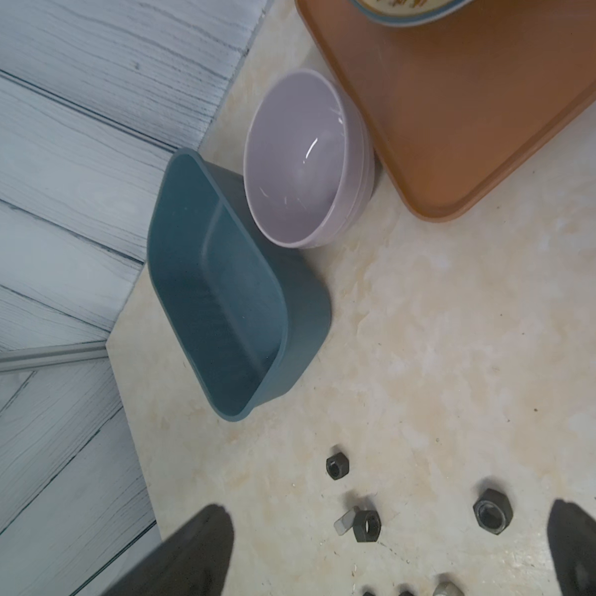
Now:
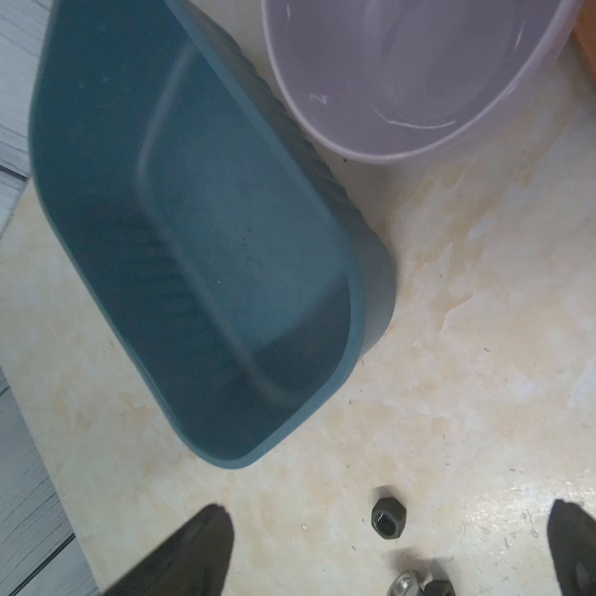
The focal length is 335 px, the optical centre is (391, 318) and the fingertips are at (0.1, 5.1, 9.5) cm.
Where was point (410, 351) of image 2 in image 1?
[343, 350]
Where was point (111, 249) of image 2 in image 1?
[184, 300]
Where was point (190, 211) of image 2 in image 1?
[228, 276]
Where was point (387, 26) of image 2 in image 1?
[310, 172]
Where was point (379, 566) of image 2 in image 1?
[336, 507]
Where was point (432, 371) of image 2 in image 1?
[354, 361]
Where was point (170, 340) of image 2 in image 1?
[212, 351]
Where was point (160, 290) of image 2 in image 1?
[211, 323]
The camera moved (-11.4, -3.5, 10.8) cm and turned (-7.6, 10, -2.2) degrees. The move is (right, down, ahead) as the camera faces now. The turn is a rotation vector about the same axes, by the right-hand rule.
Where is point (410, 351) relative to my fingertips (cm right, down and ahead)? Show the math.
Match in image 1: (343, 350)
Lens distortion: small
Without the rotation = (343, 350) rotated by (7.6, -10, 2.2) degrees = (281, 303)
Parallax in x = 281 - 410 = -129 px
Pixels from centre = 281 - 391 = -110 px
Depth = (focal length * move right - pixels from centre * move ahead) / parallax = (335 * (-11.4) - (-110) * 10.8) / (-129) = (-3819 - (-1188)) / (-129) = -2631 / (-129) = 20.4 cm
Right of the camera = (x - centre x) * depth / focal length = (410 - 391) * 20.4 / 335 = 1.2 cm
Down from the camera = (y - centre y) * depth / focal length = (351 - 318) * 20.4 / 335 = 2.0 cm
Offset = (right, down, depth) - fingertips = (1.2, 2.0, 20.4) - (0.1, 5.1, 9.5) = (1.1, -3.1, 10.9) cm
If I closed now, would that point be between the fingertips? no
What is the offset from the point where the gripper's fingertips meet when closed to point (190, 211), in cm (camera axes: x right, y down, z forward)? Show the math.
Match in image 1: (228, 276)
Lens distortion: small
Without the rotation = (228, 276) rotated by (7.6, -10, 2.2) degrees = (145, 214)
Parallax in x = 145 - 190 = -45 px
Pixels from centre = 145 - 391 = -246 px
Depth = (focal length * move right - pixels from centre * move ahead) / parallax = (335 * (-11.4) - (-246) * 10.8) / (-45) = (-3819 - (-2656.8)) / (-45) = -1162.2 / (-45) = 25.8 cm
Right of the camera ≈ -15.5 cm
Down from the camera ≈ -7.7 cm
Offset = (right, down, depth) - fingertips = (-15.5, -7.7, 25.8) - (0.1, 5.1, 9.5) = (-15.6, -12.8, 16.3) cm
If I closed now, would that point be between the fingertips? no
